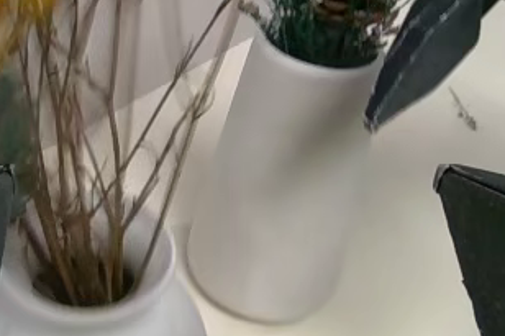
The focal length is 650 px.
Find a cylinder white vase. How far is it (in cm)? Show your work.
Location: (279, 202)
Edge pixels: (213, 162), (359, 201)
Span in the image = sqrt((359 - 213)^2 + (201 - 162)^2) = 151 px
Physical span: about 7.1 cm
Distance = focal length * physical span / span in the image = 650 * 7.1 / 151 = 30.6 cm
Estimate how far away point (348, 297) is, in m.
0.344
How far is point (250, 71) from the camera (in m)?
0.270
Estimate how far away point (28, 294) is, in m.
0.158
